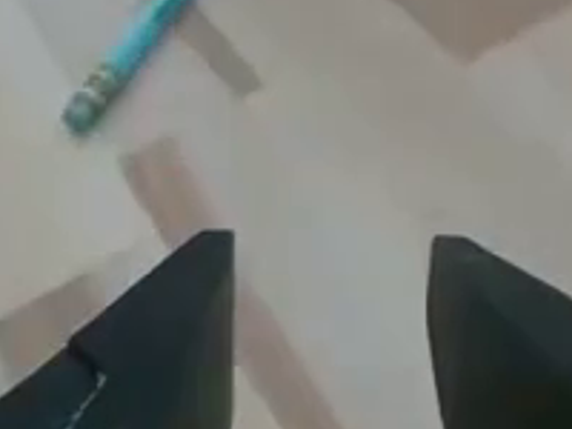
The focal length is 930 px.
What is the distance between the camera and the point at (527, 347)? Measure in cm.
7.9 centimeters
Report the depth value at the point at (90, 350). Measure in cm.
7.5 centimeters
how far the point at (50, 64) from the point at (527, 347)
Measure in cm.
20.8 centimeters
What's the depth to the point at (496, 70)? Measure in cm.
23.2 centimeters
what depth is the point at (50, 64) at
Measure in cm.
25.9 centimeters
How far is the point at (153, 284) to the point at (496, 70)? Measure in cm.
16.3 centimeters
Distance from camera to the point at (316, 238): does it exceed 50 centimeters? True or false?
False
